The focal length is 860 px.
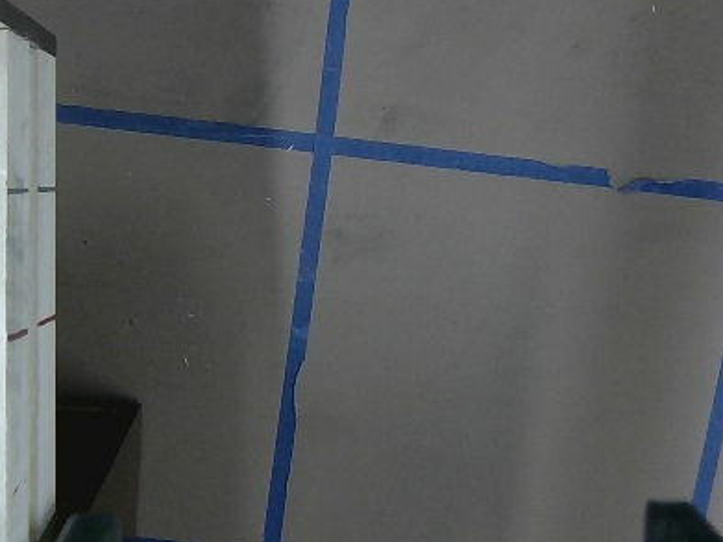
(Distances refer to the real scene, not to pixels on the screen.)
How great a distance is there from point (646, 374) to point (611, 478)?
6.3cm

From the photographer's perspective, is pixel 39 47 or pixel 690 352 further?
pixel 690 352

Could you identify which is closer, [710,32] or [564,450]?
[710,32]

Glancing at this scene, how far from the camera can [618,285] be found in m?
0.478

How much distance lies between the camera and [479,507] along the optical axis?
1.645 feet

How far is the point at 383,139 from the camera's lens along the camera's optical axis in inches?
17.76

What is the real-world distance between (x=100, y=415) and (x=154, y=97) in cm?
17.4

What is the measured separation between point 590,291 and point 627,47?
13.1 centimetres

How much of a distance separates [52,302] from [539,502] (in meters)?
0.299

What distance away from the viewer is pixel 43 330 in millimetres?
337

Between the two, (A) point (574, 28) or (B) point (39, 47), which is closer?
(B) point (39, 47)

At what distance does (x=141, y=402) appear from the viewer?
1.556 ft

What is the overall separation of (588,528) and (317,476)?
0.520 ft

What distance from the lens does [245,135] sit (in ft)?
1.463

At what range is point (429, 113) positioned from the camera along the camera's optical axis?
45.0cm

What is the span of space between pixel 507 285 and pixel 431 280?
0.041 m

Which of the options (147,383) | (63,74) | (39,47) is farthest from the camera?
(147,383)

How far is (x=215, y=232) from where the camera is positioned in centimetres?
45.6

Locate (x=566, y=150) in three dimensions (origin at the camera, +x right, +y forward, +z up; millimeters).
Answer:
(109, 459, 64)

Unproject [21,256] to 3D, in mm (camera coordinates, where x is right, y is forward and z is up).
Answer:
(-124, 307, 5)

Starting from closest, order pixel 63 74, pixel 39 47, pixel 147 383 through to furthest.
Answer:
pixel 39 47, pixel 63 74, pixel 147 383

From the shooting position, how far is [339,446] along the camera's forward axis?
48.8 centimetres

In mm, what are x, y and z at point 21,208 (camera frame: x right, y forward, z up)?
(-124, 305, 23)
